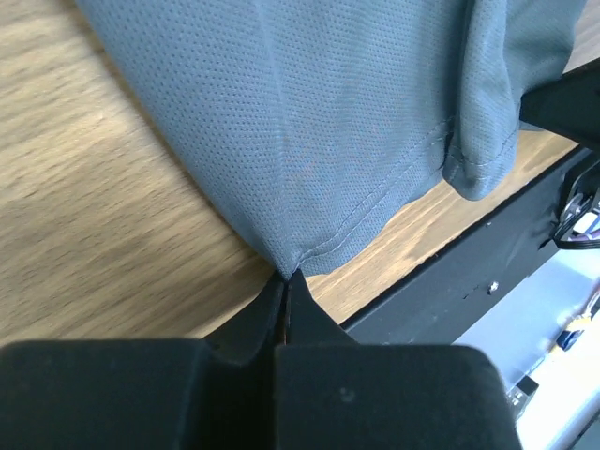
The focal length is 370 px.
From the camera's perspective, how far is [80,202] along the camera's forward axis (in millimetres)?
93

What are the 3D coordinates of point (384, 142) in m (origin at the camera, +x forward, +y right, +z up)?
(0.145, 0.033, 0.034)

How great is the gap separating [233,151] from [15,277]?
0.213 ft

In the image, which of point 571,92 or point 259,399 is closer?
point 259,399

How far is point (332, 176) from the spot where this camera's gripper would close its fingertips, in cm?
4.4

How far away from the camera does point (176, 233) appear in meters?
0.114

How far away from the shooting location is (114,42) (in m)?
0.077

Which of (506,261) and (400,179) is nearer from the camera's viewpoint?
(400,179)

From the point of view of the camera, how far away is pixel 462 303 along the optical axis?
287 millimetres

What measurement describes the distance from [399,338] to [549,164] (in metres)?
0.165

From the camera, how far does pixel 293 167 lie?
124 millimetres

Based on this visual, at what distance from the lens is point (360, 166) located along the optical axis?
0.143 metres

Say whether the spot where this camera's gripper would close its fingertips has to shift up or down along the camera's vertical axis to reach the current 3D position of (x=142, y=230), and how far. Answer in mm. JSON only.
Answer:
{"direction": "up", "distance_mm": 19}

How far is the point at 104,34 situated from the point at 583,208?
38.4 cm

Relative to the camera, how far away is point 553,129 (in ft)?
0.594

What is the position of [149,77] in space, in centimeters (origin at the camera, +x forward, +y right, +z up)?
(8.4, -3.5, 3.5)

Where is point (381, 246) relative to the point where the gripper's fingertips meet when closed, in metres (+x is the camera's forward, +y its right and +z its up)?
(0.035, 0.046, 0.010)

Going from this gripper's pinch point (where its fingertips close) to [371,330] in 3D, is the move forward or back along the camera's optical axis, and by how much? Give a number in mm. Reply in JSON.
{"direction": "forward", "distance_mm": 71}

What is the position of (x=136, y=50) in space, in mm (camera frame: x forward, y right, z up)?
(80, -36, 39)

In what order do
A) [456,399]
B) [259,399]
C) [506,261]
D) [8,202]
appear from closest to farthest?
[456,399] → [259,399] → [8,202] → [506,261]

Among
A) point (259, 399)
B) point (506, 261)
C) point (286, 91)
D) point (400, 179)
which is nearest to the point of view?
point (259, 399)

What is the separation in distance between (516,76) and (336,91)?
0.348ft

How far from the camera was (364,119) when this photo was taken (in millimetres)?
133

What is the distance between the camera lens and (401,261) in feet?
0.668

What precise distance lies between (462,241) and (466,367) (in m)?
0.223

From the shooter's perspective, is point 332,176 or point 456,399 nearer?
point 456,399

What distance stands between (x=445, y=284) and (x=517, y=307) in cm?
20.3
